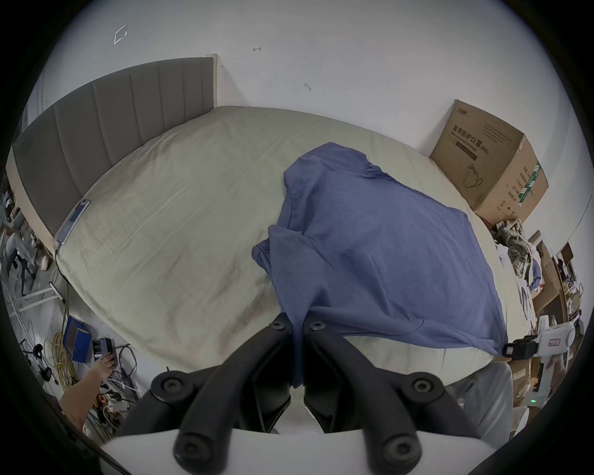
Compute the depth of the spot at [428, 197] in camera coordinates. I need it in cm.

45.5 centimeters

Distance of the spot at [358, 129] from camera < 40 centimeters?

No

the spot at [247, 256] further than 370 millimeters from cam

No

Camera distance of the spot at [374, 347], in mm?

184 millimeters

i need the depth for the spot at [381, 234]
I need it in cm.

29.1 centimeters

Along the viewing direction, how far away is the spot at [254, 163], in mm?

397 millimeters

